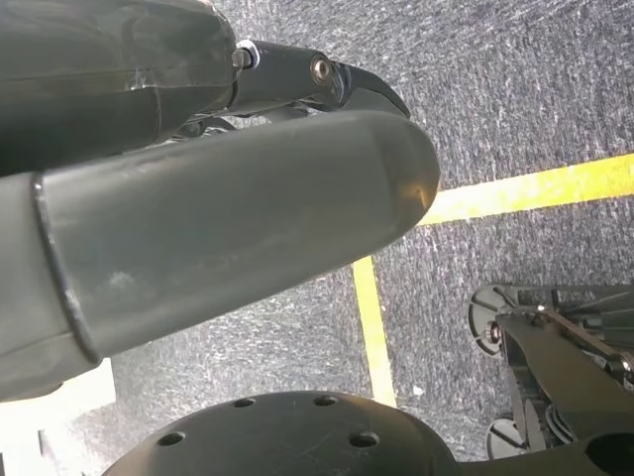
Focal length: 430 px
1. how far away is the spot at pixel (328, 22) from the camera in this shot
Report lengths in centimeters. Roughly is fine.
About 59 cm.
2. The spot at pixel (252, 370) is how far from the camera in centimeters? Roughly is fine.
About 82 cm.
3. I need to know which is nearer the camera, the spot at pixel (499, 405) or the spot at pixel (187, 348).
The spot at pixel (499, 405).
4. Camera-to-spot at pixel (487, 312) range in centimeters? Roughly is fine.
About 51 cm.
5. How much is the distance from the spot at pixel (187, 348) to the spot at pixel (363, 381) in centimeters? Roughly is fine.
About 47 cm.
